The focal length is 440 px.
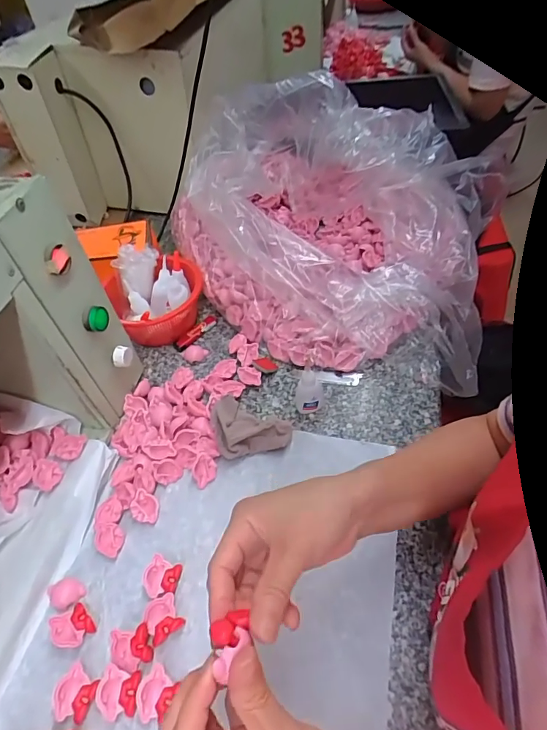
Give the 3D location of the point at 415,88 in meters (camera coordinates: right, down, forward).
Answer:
(0.335, -0.655, 1.034)

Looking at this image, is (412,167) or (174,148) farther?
(174,148)

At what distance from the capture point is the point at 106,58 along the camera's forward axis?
0.65 metres

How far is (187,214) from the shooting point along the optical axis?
72.1 cm

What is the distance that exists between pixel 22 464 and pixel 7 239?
0.25 m

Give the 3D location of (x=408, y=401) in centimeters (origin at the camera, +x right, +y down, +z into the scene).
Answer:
(17.0, 4.6, 54.9)

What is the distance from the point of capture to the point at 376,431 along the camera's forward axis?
20.71 inches

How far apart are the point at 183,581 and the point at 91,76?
0.76m

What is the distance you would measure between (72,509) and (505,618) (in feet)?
1.39

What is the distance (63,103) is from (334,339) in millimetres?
588

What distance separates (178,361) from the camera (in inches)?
24.85

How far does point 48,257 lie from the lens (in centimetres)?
41.0

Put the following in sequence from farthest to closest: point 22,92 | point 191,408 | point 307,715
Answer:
1. point 22,92
2. point 191,408
3. point 307,715

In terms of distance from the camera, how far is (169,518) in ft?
1.57

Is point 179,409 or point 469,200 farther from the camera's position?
point 469,200

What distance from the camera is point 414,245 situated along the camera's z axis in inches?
25.32

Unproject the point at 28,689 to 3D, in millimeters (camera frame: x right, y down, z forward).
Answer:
(-217, 287, 387)

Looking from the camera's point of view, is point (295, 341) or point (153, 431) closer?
point (153, 431)

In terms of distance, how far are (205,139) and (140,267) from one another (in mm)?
258

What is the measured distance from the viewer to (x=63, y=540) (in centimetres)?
46.3

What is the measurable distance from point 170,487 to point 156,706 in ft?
0.66

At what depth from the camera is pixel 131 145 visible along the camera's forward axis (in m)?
0.85

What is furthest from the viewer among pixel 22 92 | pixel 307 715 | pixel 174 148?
pixel 174 148
